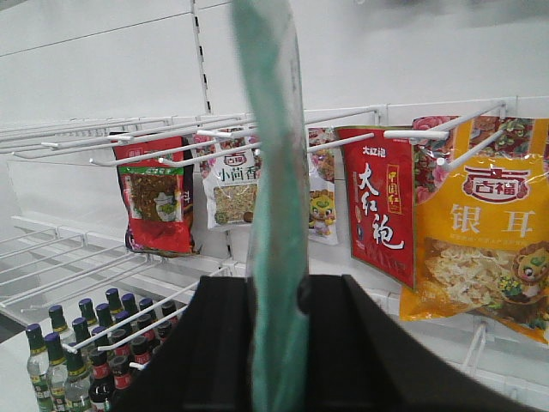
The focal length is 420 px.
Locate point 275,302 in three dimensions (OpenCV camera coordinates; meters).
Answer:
(0.000, 0.022, 0.086)

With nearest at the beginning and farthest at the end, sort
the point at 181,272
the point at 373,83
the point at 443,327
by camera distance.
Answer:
the point at 373,83 → the point at 443,327 → the point at 181,272

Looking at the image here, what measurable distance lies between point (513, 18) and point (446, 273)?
0.314m

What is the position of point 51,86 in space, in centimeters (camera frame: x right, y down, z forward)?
(-54.5, -25.8, 104.3)

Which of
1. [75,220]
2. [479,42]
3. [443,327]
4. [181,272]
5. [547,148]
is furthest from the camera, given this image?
[75,220]

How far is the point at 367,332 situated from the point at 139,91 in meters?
0.876

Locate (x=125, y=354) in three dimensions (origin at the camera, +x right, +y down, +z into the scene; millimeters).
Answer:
(-309, 340, 885)

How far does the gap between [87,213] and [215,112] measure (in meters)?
0.582

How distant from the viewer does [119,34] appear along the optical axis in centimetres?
85.9

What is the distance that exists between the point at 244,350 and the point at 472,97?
0.544m

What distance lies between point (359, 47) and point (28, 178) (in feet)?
3.643

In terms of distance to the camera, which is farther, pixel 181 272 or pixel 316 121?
pixel 181 272

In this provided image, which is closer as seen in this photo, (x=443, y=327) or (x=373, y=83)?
(x=373, y=83)

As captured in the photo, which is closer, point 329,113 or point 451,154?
point 451,154

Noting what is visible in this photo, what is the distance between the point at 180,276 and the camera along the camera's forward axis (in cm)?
98.6

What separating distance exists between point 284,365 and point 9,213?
161.7 centimetres

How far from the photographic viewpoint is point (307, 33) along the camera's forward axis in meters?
0.637

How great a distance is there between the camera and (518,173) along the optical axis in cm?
48.7

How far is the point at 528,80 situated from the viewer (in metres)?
0.500

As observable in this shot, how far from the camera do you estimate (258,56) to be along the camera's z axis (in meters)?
0.073

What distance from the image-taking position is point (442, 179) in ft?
1.685

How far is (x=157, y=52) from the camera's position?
2.676 ft

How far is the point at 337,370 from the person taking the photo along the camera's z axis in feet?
0.248
